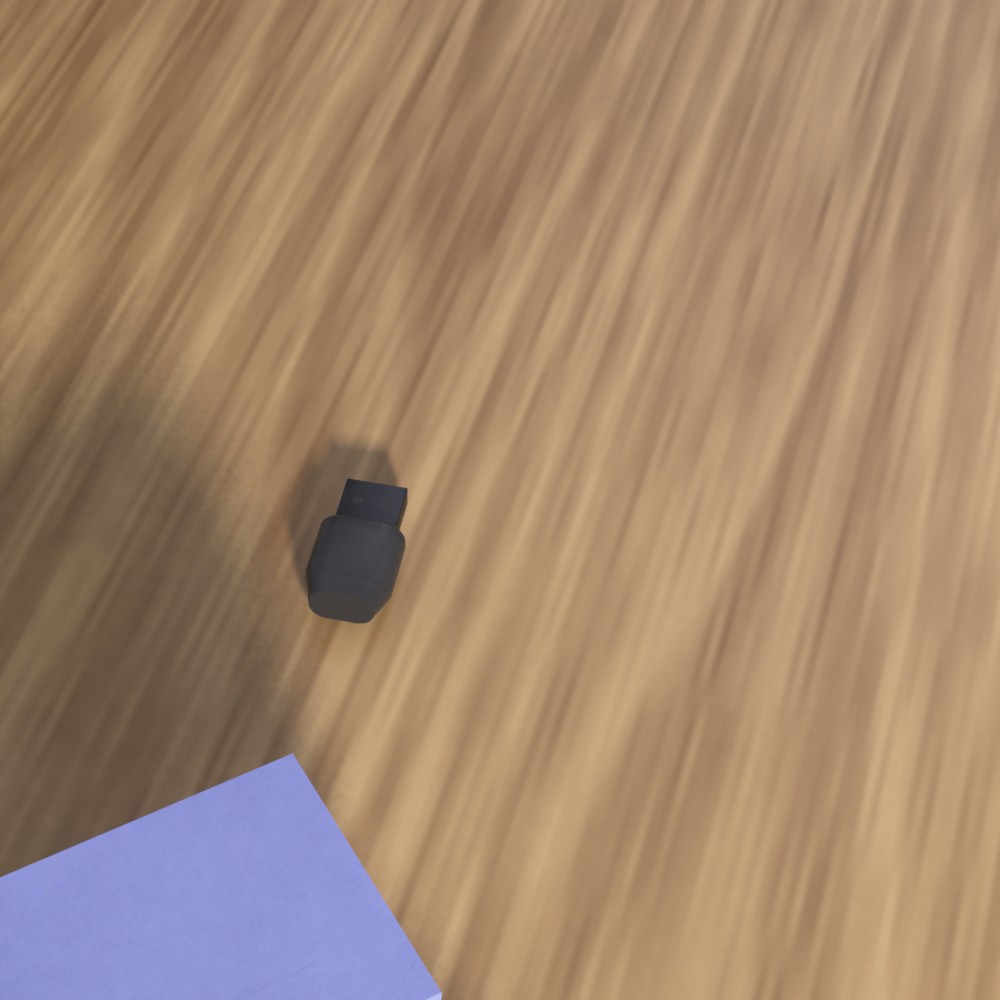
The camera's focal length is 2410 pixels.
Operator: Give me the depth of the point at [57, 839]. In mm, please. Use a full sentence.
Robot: The camera's distance to the point at [57, 839] comes out to 416 mm.
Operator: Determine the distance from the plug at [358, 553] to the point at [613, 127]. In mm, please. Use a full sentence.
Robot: The vector from the plug at [358, 553] to the point at [613, 127] has a length of 151 mm.
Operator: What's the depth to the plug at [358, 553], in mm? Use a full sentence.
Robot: The camera sees the plug at [358, 553] at a depth of 449 mm.
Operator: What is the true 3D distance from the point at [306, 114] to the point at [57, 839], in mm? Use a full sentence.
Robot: The real-world distance between the point at [306, 114] and the point at [57, 839] is approximately 203 mm.
